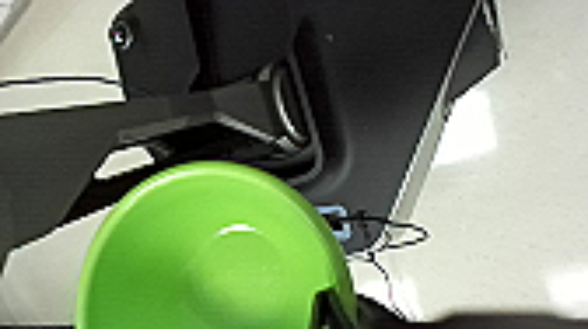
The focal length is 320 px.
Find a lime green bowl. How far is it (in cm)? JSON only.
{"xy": [215, 253], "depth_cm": 19.0}
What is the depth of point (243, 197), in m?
0.168
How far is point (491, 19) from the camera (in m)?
0.370
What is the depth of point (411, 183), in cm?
43.4
